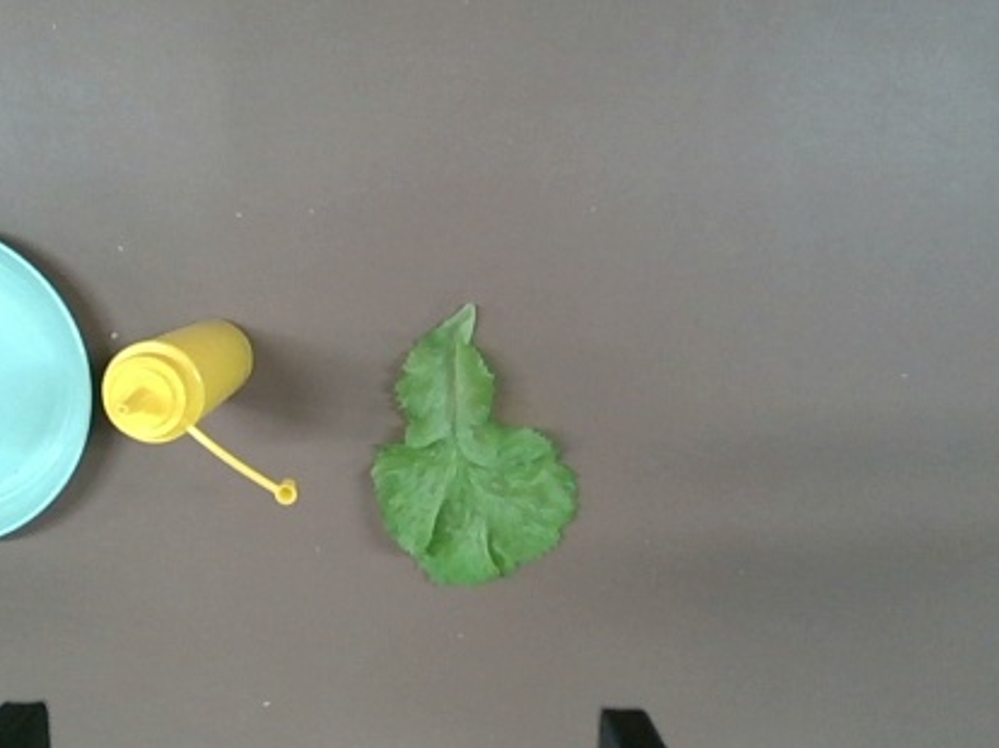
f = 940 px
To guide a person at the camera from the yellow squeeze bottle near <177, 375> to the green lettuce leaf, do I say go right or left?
right
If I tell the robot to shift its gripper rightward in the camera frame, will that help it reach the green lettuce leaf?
yes
